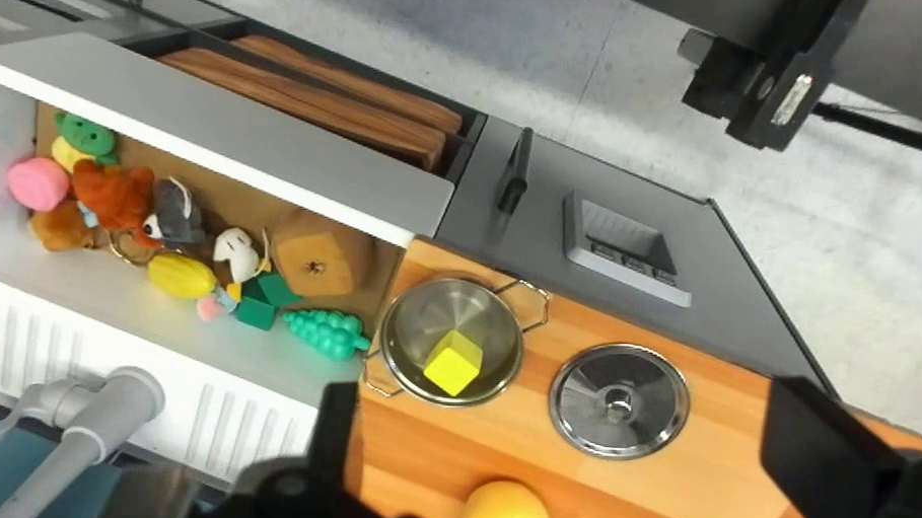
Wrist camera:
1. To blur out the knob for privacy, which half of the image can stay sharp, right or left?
left
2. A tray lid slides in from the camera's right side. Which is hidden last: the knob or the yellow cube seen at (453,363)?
the yellow cube
